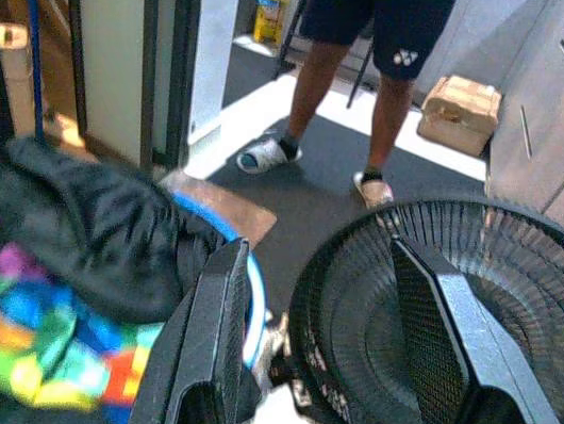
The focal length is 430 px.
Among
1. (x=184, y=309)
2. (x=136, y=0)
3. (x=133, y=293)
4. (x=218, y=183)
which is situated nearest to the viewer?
(x=184, y=309)

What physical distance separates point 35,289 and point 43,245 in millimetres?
33

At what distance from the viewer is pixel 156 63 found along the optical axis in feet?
3.690

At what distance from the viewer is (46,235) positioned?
31.5 cm

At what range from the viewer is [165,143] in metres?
1.295

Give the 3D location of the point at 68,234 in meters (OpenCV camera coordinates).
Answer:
(-0.167, 0.018, 0.332)

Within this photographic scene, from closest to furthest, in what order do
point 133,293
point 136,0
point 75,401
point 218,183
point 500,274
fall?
point 75,401 < point 133,293 < point 500,274 < point 136,0 < point 218,183

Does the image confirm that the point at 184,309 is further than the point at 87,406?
No

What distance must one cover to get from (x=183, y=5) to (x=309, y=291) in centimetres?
87.6

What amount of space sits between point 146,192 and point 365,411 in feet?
1.155

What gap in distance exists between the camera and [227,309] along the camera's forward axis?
0.084m

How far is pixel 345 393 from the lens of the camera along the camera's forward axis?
1.690 feet

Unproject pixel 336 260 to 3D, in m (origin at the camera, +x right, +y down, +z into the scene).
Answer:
(0.059, 0.053, 0.476)

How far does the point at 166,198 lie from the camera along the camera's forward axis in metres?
0.434

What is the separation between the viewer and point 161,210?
419mm

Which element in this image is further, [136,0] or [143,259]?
[136,0]

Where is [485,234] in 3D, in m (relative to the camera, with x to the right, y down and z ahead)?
(0.195, 0.022, 0.419)

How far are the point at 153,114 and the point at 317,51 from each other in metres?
0.515

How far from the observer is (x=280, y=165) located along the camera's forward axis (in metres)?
1.512

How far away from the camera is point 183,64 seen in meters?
1.152

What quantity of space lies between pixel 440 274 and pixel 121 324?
0.923 feet

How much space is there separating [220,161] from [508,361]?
1.414 m

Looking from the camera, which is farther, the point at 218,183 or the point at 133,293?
the point at 218,183
